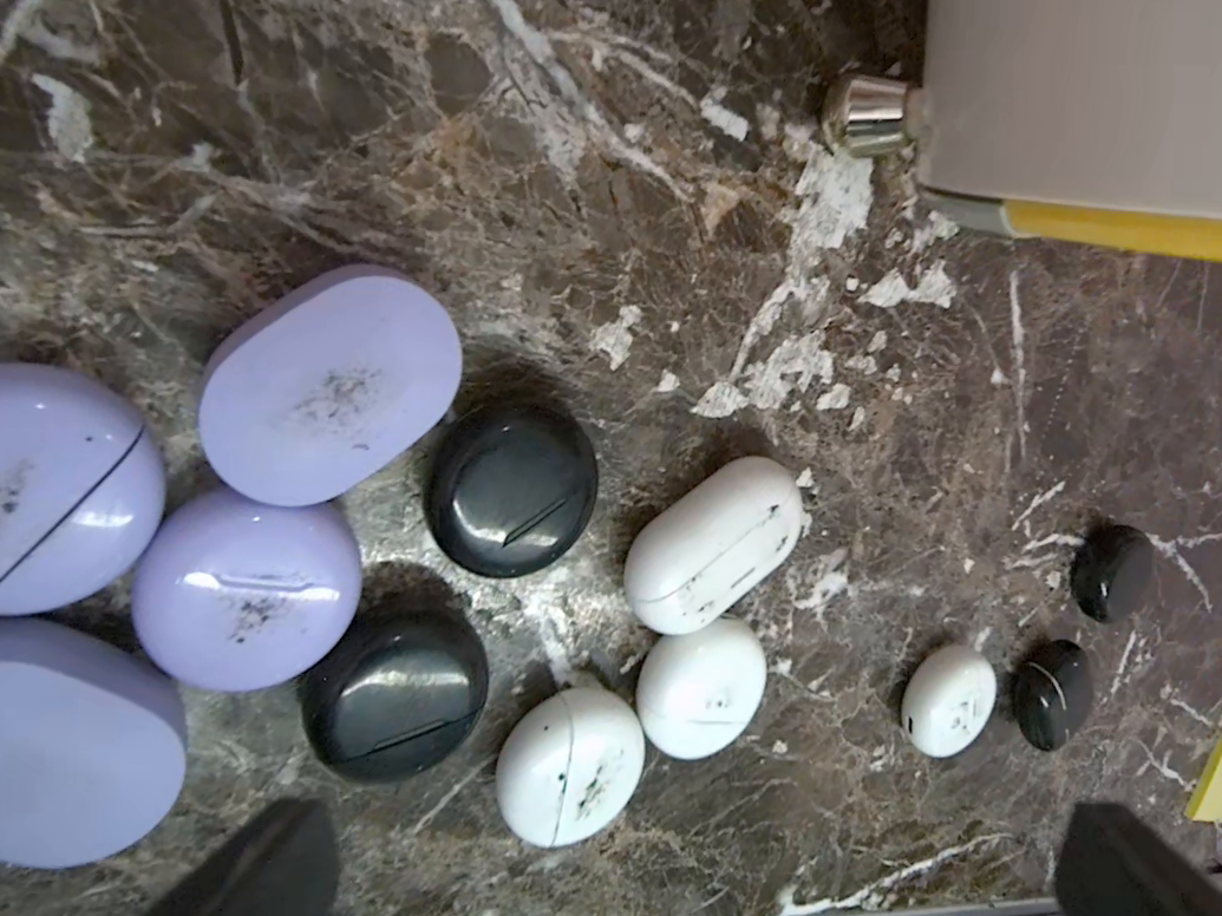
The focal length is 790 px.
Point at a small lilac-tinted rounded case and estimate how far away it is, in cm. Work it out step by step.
Position in the image: (7, 486)
Endpoints: (10, 364), (10, 614)
Apparent size = 614 - 364 = 250 px
Physical size ≈ 4.9 cm
Depth = focal length × physical size / apparent size = 790 × 4.9 / 250 = 15.5 cm
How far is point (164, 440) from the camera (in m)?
0.19
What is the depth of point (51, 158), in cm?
16.2
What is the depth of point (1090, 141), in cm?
14.7
